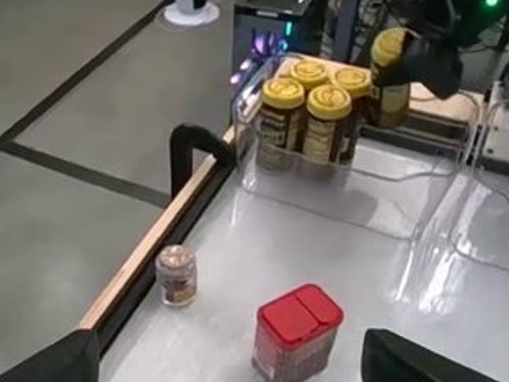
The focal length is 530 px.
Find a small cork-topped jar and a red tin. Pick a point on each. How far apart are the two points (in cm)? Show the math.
Small cork-topped jar: at (177, 273), depth ~ 52.2 cm
Red tin: at (296, 333), depth ~ 43.4 cm
Gap in the image plane ~ 11.0 cm
Depth gap = 52.2 - 43.4 = 8.8 cm
Distance = sqrt(gap in the image plane**2 + depth gap**2) = sqrt(11.0**2 + 8.8**2) = 14.1 cm
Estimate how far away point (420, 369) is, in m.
0.084
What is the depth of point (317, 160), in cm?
63.3
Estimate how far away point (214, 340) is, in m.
0.527
